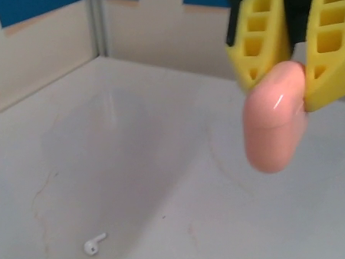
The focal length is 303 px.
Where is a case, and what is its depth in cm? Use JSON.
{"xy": [275, 125], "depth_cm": 12.9}
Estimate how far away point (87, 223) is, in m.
0.369
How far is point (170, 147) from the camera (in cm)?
47.6
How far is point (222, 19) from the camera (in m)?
0.642
